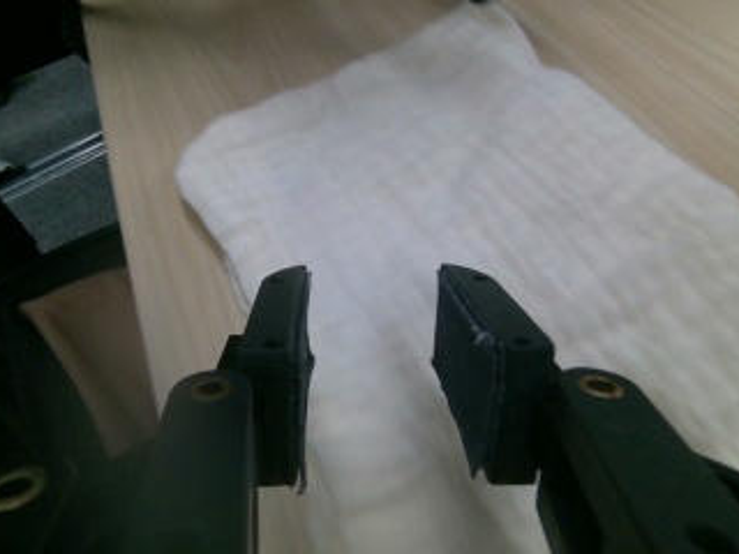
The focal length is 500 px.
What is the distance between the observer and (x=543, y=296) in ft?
0.495

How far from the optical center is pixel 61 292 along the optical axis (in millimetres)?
275

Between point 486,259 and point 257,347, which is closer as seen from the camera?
point 257,347

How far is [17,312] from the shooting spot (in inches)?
10.68

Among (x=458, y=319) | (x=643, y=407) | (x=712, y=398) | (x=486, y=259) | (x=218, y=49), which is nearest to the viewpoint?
(x=643, y=407)

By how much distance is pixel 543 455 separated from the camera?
7.3 cm

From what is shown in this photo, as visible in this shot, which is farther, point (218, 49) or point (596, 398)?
point (218, 49)

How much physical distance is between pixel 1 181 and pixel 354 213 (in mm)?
1438

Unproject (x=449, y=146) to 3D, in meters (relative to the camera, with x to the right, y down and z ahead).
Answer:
(0.028, -0.047, 0.185)

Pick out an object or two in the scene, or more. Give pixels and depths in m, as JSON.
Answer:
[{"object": "cloth", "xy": [486, 174], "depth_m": 0.176}]

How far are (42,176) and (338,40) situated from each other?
1291 millimetres

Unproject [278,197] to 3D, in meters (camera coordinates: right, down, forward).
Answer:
(-0.034, -0.030, 0.187)

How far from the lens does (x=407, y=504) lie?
5.13 inches

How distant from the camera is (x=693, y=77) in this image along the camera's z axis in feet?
0.607

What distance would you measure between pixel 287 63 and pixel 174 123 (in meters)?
0.058

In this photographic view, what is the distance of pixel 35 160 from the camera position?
4.099ft

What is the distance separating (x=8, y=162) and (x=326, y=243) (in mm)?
1479

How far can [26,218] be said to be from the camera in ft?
3.799
